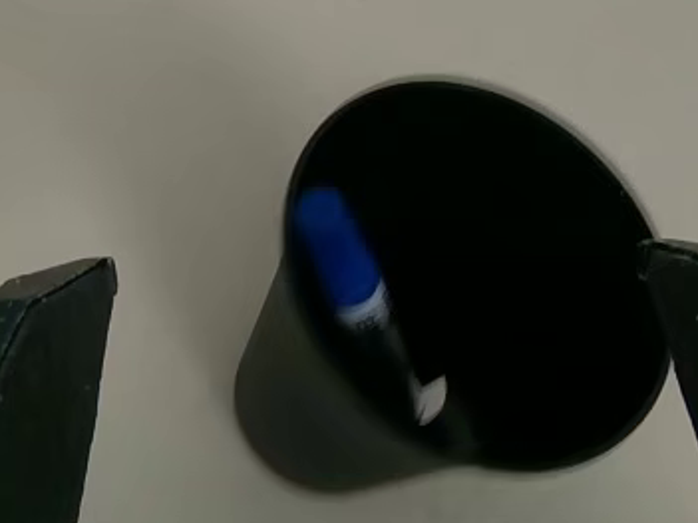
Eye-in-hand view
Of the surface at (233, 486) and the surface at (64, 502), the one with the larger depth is the surface at (233, 486).
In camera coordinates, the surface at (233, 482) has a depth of 25.1cm.
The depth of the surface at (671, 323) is 10.1cm.
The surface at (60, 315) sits 8.2cm from the camera.
